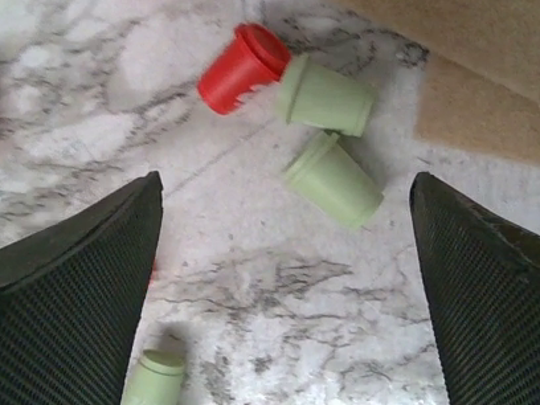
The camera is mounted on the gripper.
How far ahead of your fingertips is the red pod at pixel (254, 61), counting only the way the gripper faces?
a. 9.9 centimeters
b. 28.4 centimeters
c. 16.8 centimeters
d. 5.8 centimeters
a. 9.9 centimeters
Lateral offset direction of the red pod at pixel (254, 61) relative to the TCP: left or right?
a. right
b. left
b. left
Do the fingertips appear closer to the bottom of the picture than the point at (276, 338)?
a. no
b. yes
a. no
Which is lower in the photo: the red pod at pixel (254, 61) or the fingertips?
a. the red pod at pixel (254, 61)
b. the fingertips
b. the fingertips
